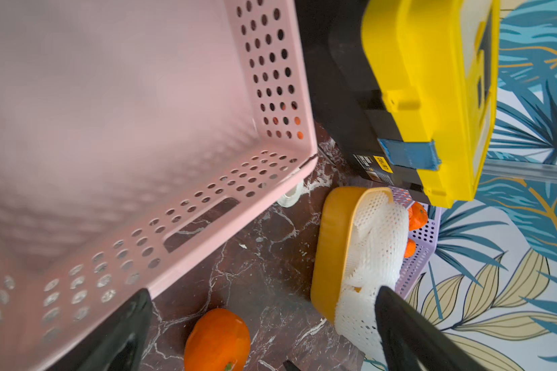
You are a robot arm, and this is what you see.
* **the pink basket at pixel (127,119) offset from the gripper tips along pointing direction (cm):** 13
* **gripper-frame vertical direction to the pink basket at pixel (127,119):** up
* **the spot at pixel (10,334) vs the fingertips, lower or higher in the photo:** lower
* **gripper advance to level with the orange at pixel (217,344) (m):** 0.07
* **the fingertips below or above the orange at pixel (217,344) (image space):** above
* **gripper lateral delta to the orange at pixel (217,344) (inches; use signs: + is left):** 2
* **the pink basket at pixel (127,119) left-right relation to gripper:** left
